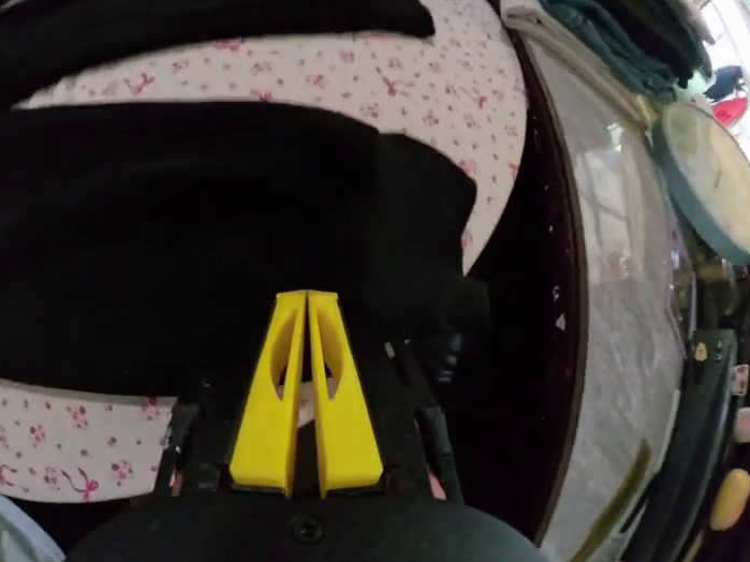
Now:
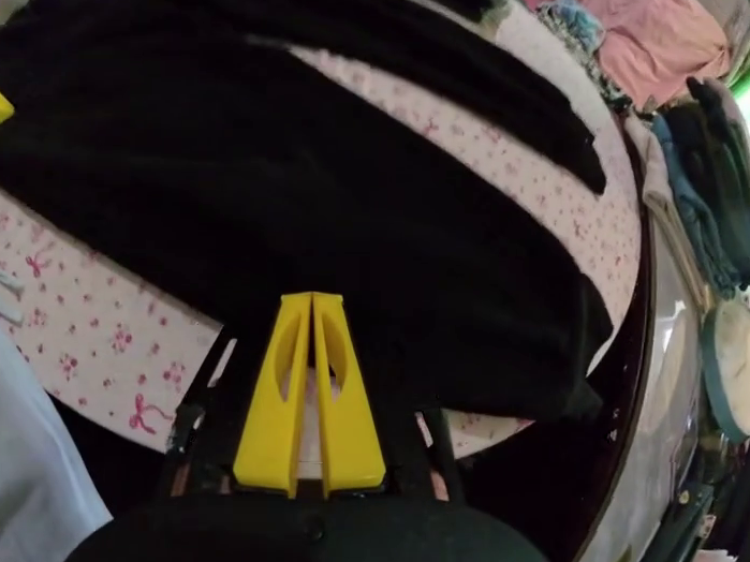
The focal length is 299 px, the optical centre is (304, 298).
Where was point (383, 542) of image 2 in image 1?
on the gripper
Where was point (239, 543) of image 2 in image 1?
on the gripper
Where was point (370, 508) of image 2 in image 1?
on the gripper
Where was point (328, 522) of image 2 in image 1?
on the gripper
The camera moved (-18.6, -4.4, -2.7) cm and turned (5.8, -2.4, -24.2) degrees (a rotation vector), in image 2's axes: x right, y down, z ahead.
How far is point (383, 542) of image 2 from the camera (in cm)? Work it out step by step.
Match in image 1: it moves with the camera, so can't triangulate
Depth ≈ 4.2 cm
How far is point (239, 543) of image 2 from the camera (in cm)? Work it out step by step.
Match in image 1: it moves with the camera, so can't triangulate
Depth ≈ 4.2 cm
